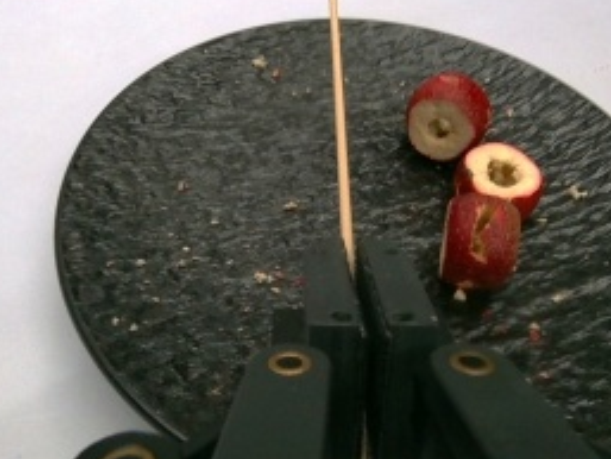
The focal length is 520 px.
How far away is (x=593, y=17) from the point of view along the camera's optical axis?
310mm

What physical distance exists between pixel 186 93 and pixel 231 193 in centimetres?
5.1

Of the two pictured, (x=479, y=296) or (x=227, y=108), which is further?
(x=227, y=108)

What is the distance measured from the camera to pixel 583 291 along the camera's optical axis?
0.542 feet

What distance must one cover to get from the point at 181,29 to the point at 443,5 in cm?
15.1

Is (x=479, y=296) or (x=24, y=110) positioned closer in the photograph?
(x=479, y=296)

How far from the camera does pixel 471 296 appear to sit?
166 millimetres

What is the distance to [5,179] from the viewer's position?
7.79 inches

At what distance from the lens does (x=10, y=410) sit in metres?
0.14

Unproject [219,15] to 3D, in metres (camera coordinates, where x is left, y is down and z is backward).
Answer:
(0.046, -0.115, -0.283)

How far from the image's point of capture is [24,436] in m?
0.14

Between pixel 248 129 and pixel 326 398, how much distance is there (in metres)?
0.16

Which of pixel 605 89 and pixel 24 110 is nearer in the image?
pixel 24 110

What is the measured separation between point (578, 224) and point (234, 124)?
0.13 metres

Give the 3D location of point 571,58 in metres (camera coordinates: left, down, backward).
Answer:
(-0.143, -0.092, -0.282)

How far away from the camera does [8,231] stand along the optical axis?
18.2 cm

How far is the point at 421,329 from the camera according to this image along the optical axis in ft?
0.25

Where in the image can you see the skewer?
(341, 127)
